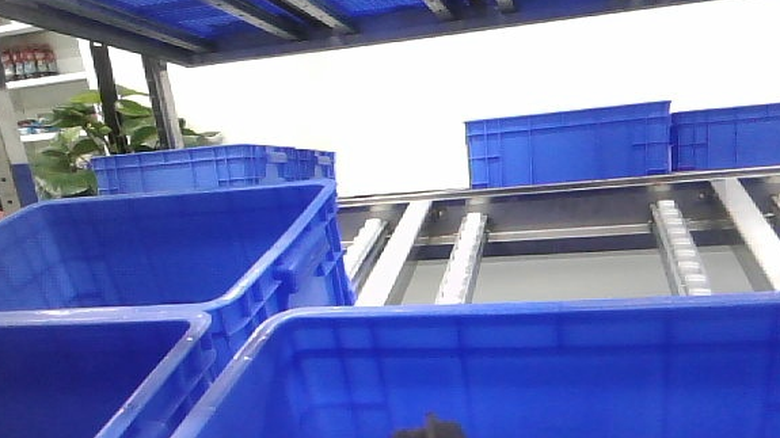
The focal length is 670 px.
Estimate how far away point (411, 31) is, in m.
2.020
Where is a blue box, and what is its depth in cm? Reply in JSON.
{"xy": [621, 140], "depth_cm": 141.9}
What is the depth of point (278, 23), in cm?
190.5
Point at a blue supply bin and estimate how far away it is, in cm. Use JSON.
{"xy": [699, 410], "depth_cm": 46.9}
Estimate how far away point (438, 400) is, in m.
0.505
